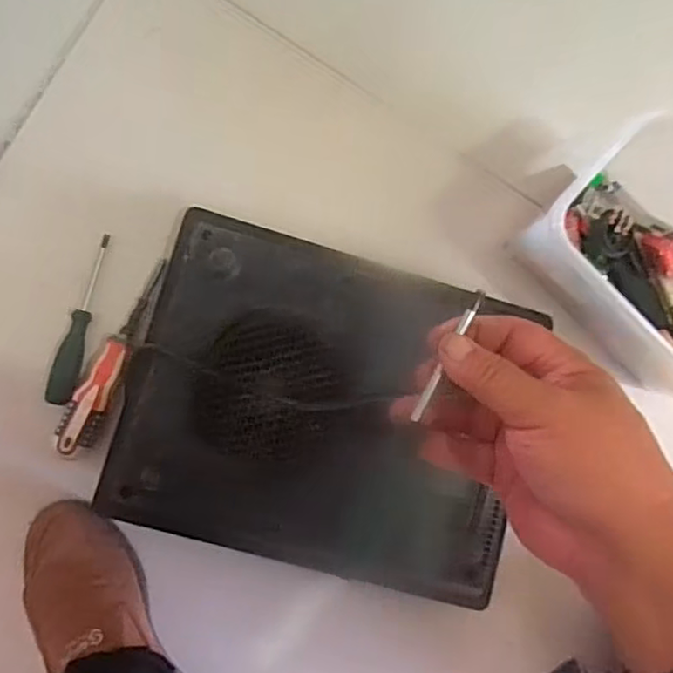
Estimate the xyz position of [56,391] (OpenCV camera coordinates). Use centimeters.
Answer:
(-25.1, 5.0, 56.5)

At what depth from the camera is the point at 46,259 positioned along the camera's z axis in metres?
0.601

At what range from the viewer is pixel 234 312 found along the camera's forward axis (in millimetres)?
532

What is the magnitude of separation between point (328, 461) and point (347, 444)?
22 mm

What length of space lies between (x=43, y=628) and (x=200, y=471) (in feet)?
0.647

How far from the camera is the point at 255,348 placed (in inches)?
20.60

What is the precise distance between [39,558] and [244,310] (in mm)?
280

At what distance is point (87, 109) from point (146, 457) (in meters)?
0.338

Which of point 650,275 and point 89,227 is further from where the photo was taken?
point 89,227

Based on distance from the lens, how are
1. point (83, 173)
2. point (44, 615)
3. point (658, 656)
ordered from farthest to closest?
1. point (83, 173)
2. point (44, 615)
3. point (658, 656)

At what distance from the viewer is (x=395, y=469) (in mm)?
539

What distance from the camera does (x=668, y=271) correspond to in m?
0.547

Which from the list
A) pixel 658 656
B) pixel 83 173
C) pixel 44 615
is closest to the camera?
pixel 658 656

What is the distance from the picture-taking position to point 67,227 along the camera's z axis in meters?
0.611

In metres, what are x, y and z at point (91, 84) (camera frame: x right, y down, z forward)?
(-0.232, -0.238, 0.595)

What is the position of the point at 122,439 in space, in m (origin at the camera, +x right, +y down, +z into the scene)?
(-0.180, 0.087, 0.531)

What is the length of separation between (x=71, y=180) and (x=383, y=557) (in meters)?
0.455

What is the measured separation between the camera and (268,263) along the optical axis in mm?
545

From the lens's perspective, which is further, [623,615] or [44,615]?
[44,615]

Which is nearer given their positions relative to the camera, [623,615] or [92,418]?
[623,615]

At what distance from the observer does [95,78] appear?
1.961 feet

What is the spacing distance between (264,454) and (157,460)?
3.40 inches

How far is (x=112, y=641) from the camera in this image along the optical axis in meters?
0.499
